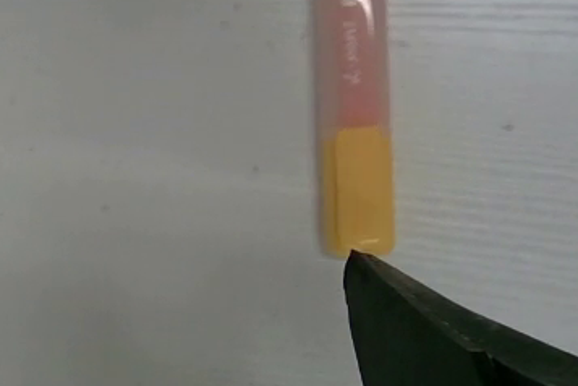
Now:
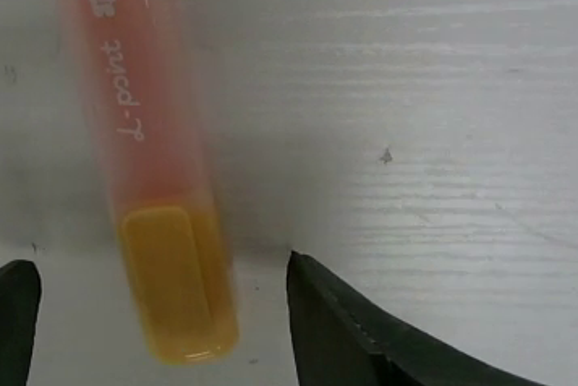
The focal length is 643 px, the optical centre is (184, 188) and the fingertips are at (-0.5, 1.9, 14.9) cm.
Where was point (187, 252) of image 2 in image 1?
[377, 161]
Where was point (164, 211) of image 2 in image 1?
[364, 131]
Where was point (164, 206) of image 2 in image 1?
[364, 129]
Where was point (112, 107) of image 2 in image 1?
[341, 61]
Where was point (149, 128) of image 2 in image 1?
[362, 77]
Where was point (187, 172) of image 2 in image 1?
[380, 111]
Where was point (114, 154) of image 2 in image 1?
[335, 94]
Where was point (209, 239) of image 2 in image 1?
[387, 161]
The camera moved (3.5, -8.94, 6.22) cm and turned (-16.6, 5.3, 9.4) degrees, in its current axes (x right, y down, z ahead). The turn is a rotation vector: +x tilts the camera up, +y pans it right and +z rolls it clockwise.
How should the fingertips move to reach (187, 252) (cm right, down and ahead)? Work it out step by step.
In image 1: (377, 161)
Lens distortion: small
With the camera's turn undone = (377, 161) rotated by (16.6, -5.3, -9.4) degrees = (301, -58)
Shift in y = -58 - 252 = -310 px
Pixels from centre = -58 - 188 = -246 px
Depth = (focal length · move down - pixels from centre · move ahead) / shift = (643 · (-8.94) - (-246) · 6.22) / (-310) = (-5748.42 - (-1530.12)) / (-310) = -4218.3 / (-310) = 13.6 cm
Right of the camera = (x - centre x) · depth / focal length = (187 - 184) · 13.6 / 643 = 0.1 cm
Down from the camera = (y - centre y) · depth / focal length = (252 - 188) · 13.6 / 643 = 1.4 cm
From the fingertips = (right, down, depth) - fingertips = (0.1, 1.4, 13.6) - (-0.5, 1.9, 14.9) = (0.6, -0.5, -1.3) cm
Would closing now pinch that exact spot? maybe
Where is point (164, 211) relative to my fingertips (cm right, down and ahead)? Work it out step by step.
In image 1: (364, 131)
Lens distortion: small
With the camera's turn undone = (364, 131) rotated by (16.6, -5.3, -9.4) degrees = (284, -90)
Shift in y = -90 - 211 = -301 px
Pixels from centre = -90 - 188 = -278 px
Depth = (focal length · move down - pixels from centre · move ahead) / shift = (643 · (-8.94) - (-278) · 6.22) / (-301) = (-5748.42 - (-1729.16)) / (-301) = -4019.26 / (-301) = 13.4 cm
Right of the camera = (x - centre x) · depth / focal length = (164 - 184) · 13.4 / 643 = -0.4 cm
Down from the camera = (y - centre y) · depth / focal length = (211 - 188) · 13.4 / 643 = 0.5 cm
From the fingertips = (right, down, depth) - fingertips = (-0.4, 0.5, 13.4) - (-0.5, 1.9, 14.9) = (0.1, -1.4, -1.5) cm
Would closing now pinch that exact spot? no
